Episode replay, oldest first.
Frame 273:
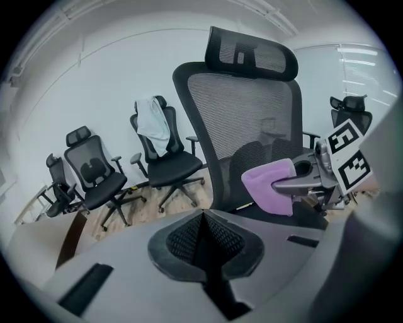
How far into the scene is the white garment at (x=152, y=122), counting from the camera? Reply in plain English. 34.1 inches.
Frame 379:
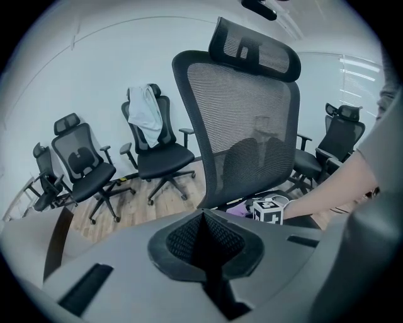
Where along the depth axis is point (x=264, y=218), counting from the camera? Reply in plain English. That's 7.5 inches.
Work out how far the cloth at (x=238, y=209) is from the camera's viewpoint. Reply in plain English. Around 13.7 inches.
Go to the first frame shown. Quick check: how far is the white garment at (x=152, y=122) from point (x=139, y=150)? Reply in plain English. ~17.6 inches
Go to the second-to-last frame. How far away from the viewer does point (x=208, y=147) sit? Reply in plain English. About 9.9 inches.
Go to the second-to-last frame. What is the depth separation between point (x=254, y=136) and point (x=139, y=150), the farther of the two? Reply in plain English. Close to 32.5 inches.
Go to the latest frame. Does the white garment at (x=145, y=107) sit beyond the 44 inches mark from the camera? no
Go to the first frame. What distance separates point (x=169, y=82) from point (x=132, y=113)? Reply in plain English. That's roughly 21.9 inches.
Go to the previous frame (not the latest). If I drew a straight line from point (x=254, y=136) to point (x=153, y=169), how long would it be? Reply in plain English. Best guess: 34.8 inches.
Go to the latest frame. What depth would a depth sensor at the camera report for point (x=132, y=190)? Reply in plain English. Around 39.5 inches.
